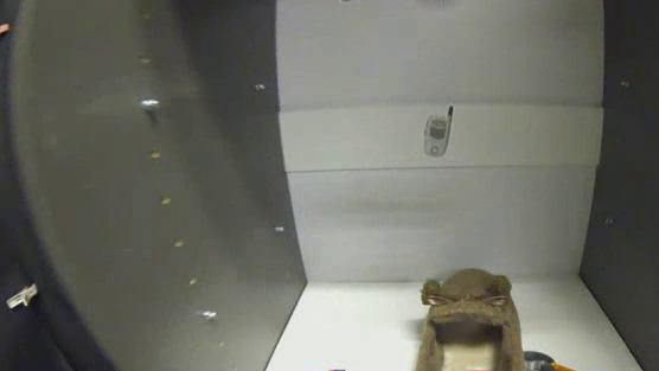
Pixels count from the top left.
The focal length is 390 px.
Of the spot at pixel (641, 365) and the spot at pixel (356, 95), which is a longer way from the camera?
=> The spot at pixel (356, 95)
Which object, the spot at pixel (638, 12) or the spot at pixel (504, 65), has more distance to the camera?
=> The spot at pixel (504, 65)
How far off is the shoe cabinet at (341, 341) from whoever took this picture? Use metres.
=> 0.348 m
Between the spot at pixel (232, 282) and the spot at pixel (324, 83), what's closest to the camera?
=> The spot at pixel (232, 282)
How far does the spot at pixel (376, 332) lie from the point of view of this shot? Use metres.
=> 0.355 m
Calculate the distance from the shoe cabinet at (341, 341) to the spot at pixel (232, 282). Use metres.
=> 0.131 m
How far would I have to move to get from the spot at pixel (324, 83) to the spot at pixel (356, 95) in a straight line? Use metres.
=> 0.037 m
